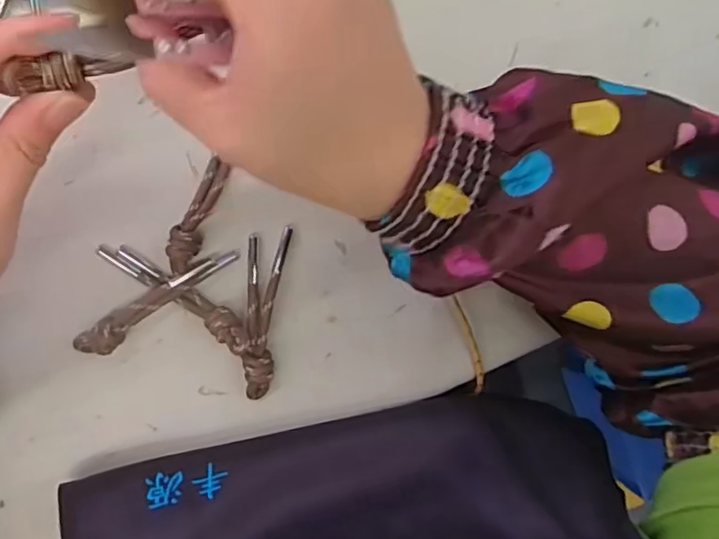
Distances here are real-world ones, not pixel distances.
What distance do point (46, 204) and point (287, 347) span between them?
140 mm

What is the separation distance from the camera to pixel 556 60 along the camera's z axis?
1.077ft

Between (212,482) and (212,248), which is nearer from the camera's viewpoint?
(212,482)

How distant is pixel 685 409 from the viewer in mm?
270

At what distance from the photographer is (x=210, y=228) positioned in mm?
298

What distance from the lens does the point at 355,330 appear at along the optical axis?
1.024 ft

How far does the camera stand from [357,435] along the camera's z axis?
1.012 ft

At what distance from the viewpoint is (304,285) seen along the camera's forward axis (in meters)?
0.31

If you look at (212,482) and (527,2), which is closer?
(212,482)

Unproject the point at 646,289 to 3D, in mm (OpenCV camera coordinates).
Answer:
(107, 8, 249)

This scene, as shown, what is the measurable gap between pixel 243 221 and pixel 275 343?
65 mm

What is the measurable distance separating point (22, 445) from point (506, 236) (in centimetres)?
25.4

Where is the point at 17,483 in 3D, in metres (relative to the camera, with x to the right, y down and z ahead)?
(-0.178, 0.112, 0.284)

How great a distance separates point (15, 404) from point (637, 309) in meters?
0.29

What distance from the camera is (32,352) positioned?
0.28 meters

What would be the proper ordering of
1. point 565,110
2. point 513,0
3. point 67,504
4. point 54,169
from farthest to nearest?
1. point 513,0
2. point 54,169
3. point 67,504
4. point 565,110

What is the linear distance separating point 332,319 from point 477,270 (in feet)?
0.36

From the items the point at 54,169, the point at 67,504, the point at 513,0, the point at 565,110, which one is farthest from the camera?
the point at 513,0

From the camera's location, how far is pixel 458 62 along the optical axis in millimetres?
323

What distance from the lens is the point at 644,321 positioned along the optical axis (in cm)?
25.1

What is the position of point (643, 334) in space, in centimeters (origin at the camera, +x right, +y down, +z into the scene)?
(11.1, 2.7, 26.0)

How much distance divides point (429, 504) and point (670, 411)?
109 mm

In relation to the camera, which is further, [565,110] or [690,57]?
[690,57]
